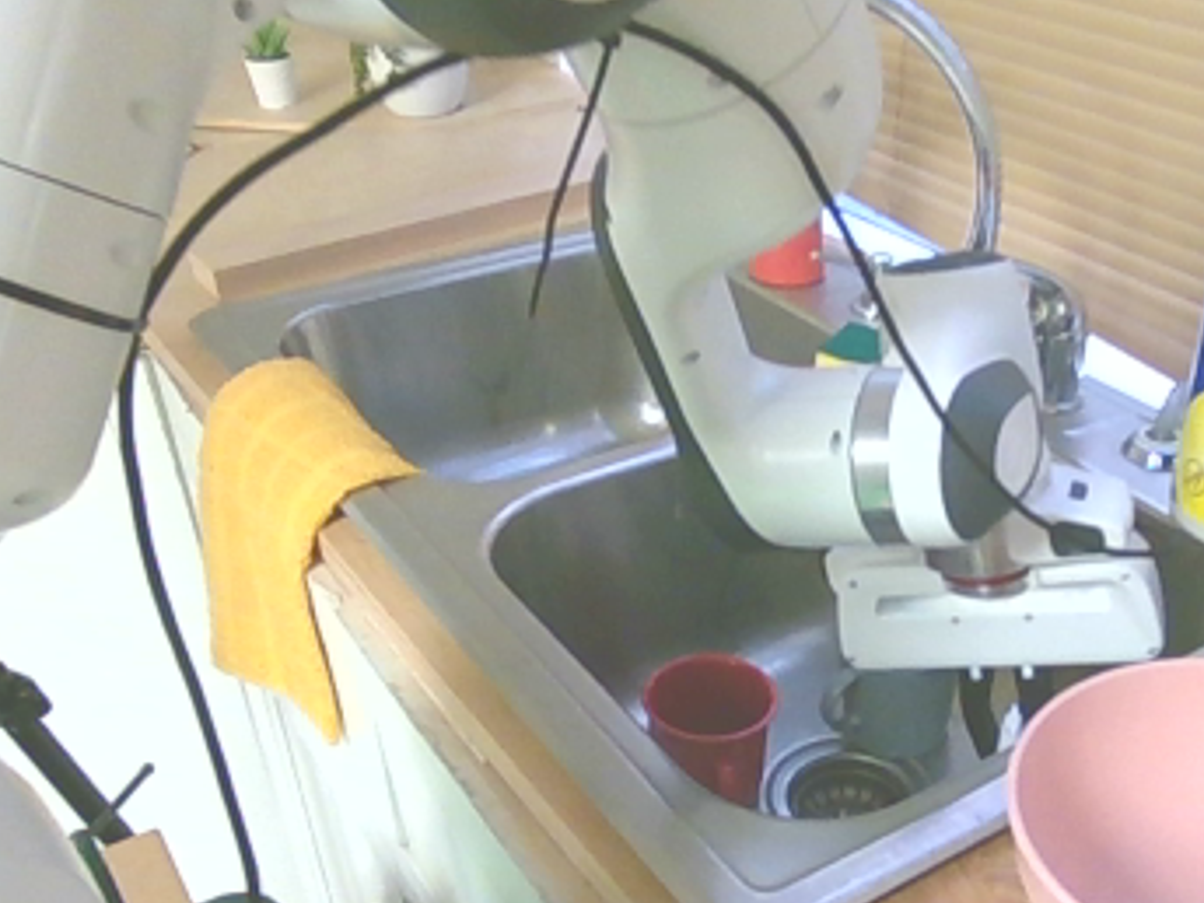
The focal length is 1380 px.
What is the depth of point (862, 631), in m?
0.867
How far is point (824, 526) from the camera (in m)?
0.708
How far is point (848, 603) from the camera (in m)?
0.859
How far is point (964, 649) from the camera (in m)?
0.851
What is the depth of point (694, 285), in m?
0.596
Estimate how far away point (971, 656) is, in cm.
85.2
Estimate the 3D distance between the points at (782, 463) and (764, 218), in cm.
18.2
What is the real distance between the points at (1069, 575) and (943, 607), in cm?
8.5
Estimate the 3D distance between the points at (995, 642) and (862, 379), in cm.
21.9
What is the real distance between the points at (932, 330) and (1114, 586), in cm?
19.6
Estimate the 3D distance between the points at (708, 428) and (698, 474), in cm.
3.1
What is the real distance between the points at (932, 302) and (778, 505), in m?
0.131
